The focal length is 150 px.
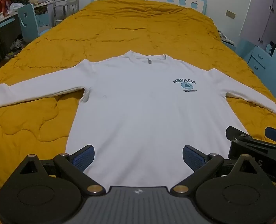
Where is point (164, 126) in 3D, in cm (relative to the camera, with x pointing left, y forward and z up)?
(-7.7, 42.1, -4.2)

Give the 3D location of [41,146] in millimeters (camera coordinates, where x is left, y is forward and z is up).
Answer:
(251, 316, -90)

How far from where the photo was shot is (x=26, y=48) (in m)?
0.69

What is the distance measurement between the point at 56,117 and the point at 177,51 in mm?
779

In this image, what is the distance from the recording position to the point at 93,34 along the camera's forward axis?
90.1 centimetres

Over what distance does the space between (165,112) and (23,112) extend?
472mm

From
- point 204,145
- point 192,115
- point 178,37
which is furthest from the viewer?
point 178,37

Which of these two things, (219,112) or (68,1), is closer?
(219,112)

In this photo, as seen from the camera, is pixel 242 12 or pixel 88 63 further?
pixel 242 12

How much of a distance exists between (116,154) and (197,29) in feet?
5.37

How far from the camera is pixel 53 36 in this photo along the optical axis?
32.58 inches

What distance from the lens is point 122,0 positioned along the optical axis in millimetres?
1367

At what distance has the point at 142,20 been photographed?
4.389 ft

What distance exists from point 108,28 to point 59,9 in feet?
3.93

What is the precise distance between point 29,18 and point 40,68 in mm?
866

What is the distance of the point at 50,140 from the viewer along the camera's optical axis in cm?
33.7

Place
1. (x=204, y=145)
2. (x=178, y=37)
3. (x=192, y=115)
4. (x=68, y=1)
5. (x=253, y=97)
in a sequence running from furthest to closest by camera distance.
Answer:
(x=68, y=1) > (x=178, y=37) > (x=253, y=97) > (x=192, y=115) > (x=204, y=145)

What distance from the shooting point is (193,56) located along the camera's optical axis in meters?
0.84

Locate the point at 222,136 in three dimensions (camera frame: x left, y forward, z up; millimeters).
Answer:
(-268, 409, -76)

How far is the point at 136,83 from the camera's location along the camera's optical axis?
0.55m

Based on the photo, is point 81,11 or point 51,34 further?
point 81,11

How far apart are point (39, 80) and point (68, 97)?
17.1 centimetres

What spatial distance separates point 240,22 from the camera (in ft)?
5.39
